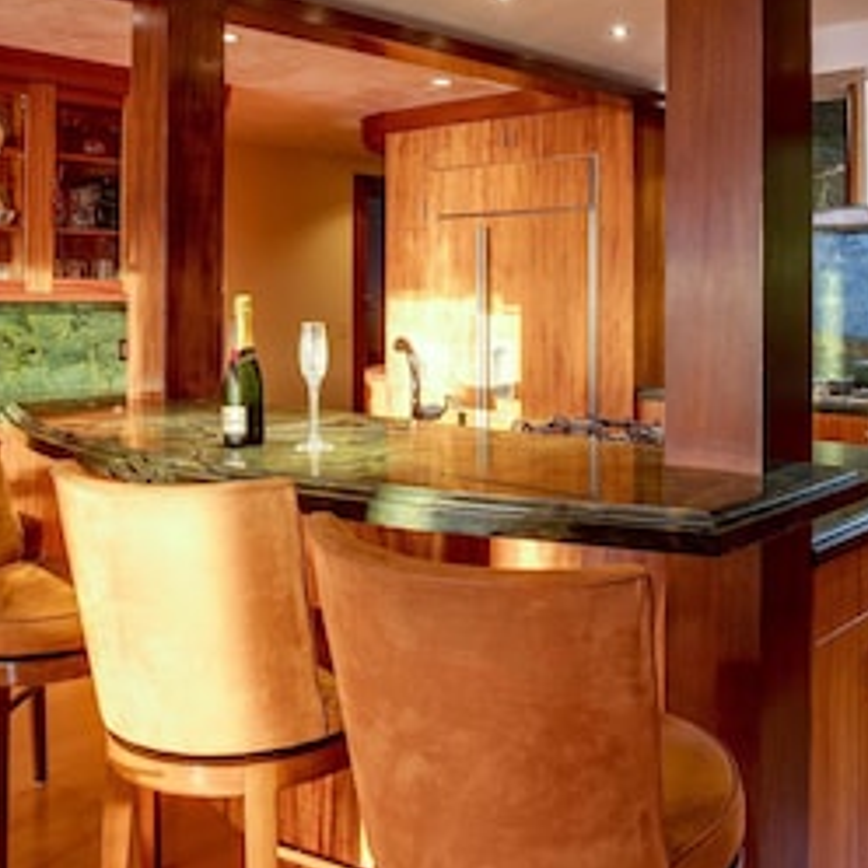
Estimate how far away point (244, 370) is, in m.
2.44
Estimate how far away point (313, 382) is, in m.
2.50
